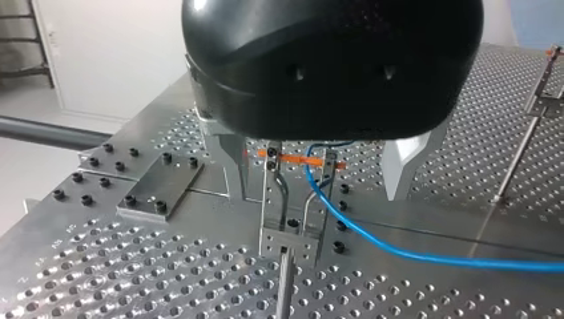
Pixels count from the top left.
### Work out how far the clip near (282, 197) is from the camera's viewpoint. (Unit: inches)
It's 7.6 in away.

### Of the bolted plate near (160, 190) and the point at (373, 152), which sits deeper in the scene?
The point at (373, 152) sits farther back.

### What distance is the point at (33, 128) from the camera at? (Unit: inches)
21.4 in.

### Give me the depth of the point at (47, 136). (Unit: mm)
Approximately 542 mm.

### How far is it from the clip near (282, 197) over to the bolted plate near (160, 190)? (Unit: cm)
~24.5 cm

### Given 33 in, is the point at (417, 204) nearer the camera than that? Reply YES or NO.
YES

